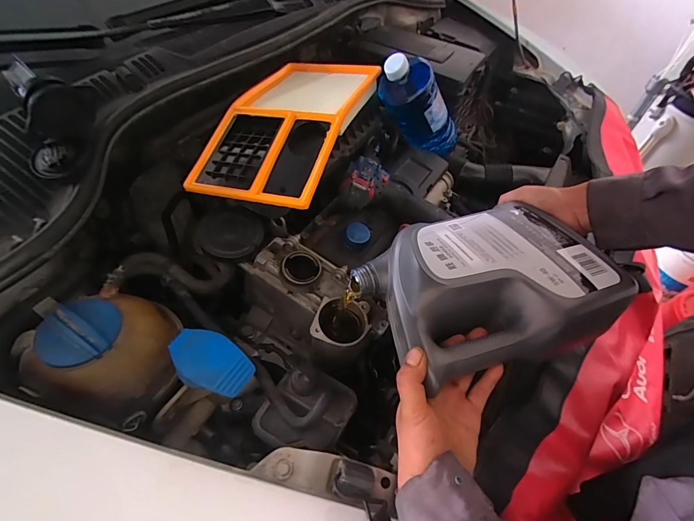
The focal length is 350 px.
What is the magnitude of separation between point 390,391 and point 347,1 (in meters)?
0.91

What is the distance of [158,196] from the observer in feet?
2.73

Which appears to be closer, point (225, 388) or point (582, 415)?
point (225, 388)

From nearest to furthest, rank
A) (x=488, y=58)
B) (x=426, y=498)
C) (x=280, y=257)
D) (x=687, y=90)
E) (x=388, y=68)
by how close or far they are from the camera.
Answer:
(x=426, y=498) → (x=280, y=257) → (x=388, y=68) → (x=488, y=58) → (x=687, y=90)

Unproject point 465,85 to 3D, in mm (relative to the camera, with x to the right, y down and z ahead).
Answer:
(285, -419, 845)

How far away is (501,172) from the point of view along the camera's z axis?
2.693ft

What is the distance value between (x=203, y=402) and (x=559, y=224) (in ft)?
1.67

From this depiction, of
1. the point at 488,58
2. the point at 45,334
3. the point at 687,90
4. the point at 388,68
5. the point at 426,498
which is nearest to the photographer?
the point at 426,498

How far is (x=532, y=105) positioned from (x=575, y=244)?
0.84 metres

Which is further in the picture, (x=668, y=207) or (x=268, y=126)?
(x=268, y=126)

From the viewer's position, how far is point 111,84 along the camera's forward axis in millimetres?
515

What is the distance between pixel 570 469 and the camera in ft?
1.30

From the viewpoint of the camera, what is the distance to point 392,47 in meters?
0.96

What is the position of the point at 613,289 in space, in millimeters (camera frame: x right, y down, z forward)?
(296, 33, 376)

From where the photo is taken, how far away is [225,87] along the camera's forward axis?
63.7 centimetres

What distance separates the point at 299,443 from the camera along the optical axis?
0.39 metres

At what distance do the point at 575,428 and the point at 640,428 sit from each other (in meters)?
0.31

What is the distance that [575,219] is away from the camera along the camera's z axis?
458 mm

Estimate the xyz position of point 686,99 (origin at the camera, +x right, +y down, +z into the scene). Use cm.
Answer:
(134.5, -63.6, 135.5)

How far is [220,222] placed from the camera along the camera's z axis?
518 mm

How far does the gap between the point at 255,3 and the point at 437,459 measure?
2.744 ft

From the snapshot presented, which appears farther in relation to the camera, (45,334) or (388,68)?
(388,68)

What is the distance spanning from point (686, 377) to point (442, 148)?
1116 millimetres
